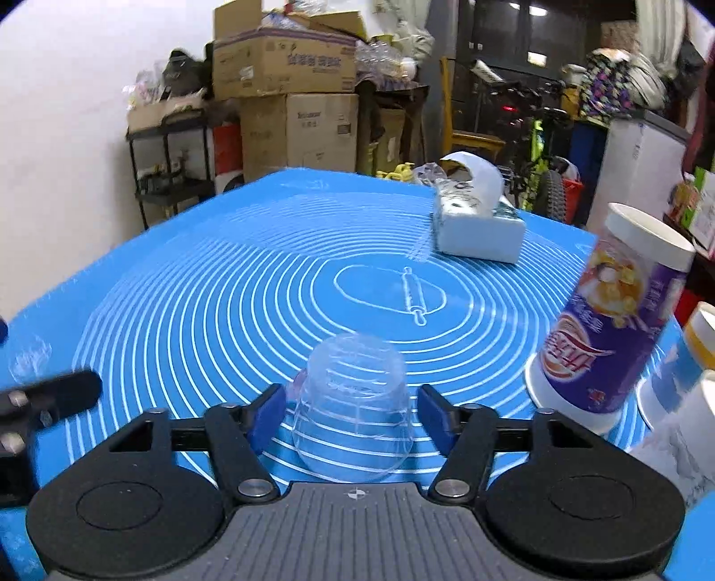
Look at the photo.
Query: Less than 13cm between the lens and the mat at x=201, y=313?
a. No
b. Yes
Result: a
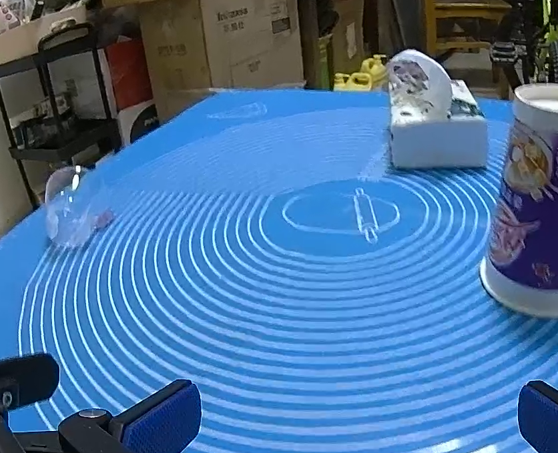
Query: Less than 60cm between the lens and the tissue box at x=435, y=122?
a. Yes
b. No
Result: a
